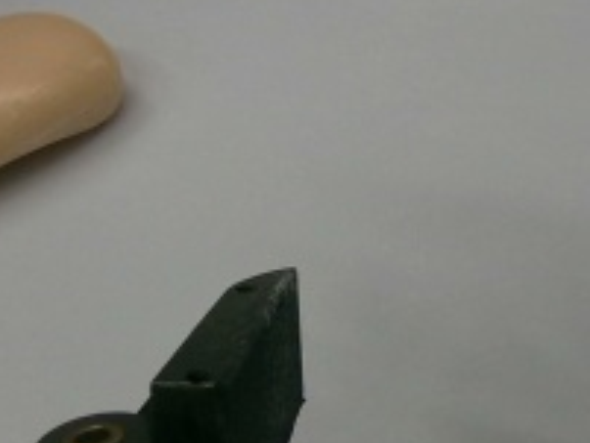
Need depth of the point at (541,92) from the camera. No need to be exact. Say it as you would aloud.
Eight inches

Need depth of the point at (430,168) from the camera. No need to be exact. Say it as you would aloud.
Seven inches

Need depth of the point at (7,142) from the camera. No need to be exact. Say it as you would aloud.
Eight inches

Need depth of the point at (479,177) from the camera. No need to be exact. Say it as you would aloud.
Seven inches

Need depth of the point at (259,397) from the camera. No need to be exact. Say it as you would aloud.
Three inches

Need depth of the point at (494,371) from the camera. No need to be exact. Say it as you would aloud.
Five inches

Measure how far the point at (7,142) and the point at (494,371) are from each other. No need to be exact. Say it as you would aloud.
Six inches

